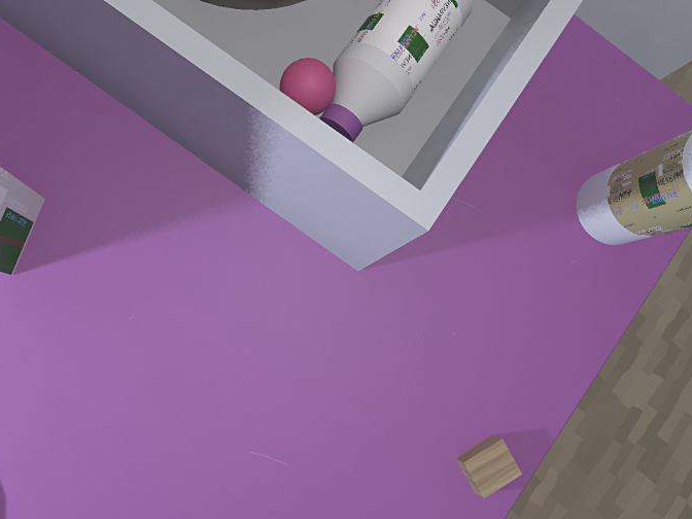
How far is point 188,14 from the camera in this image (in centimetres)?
44.9

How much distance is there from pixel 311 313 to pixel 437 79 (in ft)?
0.695

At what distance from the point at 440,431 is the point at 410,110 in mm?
247

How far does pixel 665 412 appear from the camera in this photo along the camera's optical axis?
4.508 ft

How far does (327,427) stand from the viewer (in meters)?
0.430

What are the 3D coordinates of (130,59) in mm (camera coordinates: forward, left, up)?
(326, 122, 113)

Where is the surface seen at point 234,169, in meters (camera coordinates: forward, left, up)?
(0.403, 0.077, 0.062)

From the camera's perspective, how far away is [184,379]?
0.416m

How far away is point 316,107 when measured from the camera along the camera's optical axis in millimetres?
407

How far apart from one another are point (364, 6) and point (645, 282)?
31.4 cm

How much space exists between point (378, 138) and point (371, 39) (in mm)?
78

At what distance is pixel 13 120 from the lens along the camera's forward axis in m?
0.418

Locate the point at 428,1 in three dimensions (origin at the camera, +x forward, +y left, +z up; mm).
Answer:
(418, -57, 180)

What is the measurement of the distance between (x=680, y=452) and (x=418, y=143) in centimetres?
124.0

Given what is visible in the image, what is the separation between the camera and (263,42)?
1.499 feet

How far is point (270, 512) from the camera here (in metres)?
0.415

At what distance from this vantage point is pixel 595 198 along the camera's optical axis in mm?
462

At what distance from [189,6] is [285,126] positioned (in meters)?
0.237
